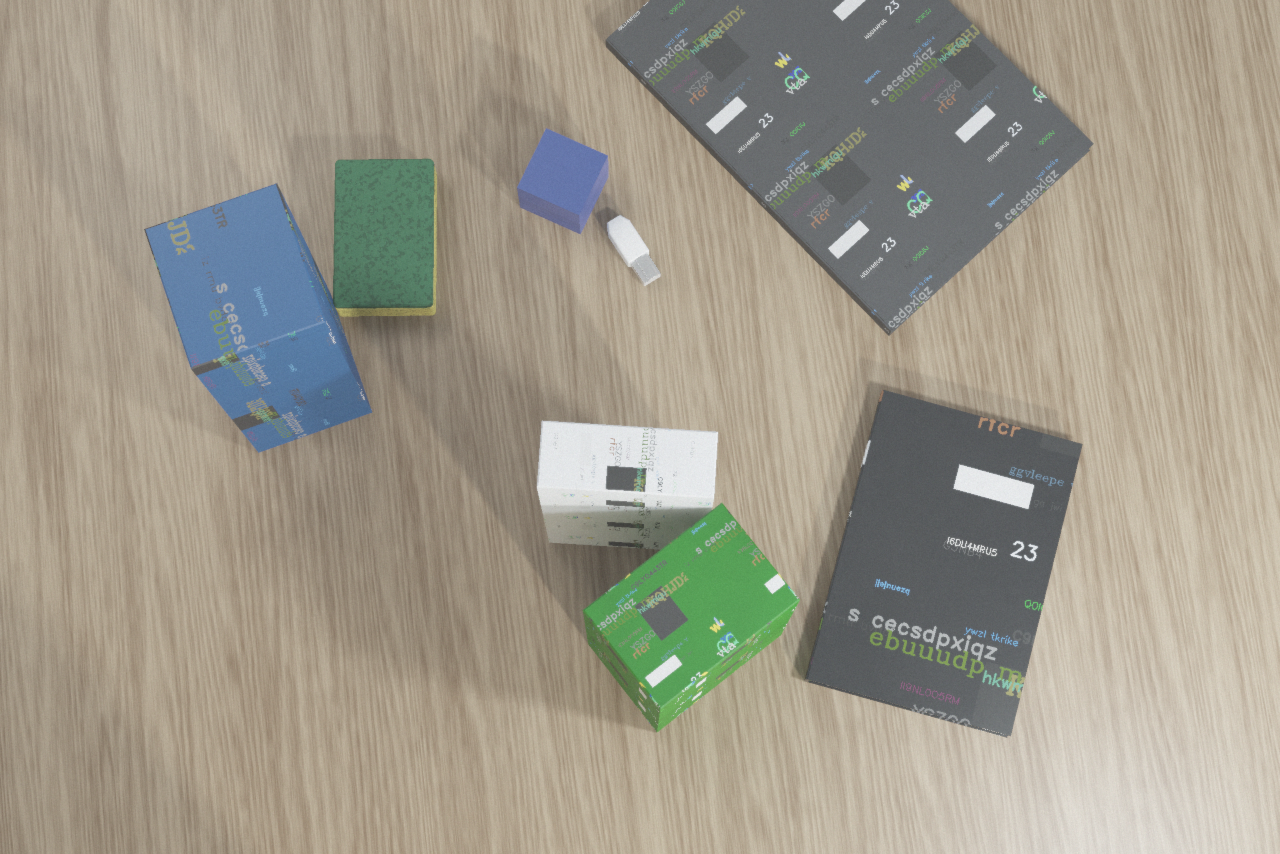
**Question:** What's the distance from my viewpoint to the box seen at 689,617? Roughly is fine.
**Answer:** 1.2m

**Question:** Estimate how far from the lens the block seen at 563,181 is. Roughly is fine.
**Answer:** 1.4m

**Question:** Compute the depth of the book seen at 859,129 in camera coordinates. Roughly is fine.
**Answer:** 1.4m

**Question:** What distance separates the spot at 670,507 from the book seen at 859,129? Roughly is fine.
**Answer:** 0.3m

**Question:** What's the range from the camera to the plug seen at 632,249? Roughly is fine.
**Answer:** 1.4m

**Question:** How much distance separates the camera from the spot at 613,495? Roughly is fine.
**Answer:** 1.2m

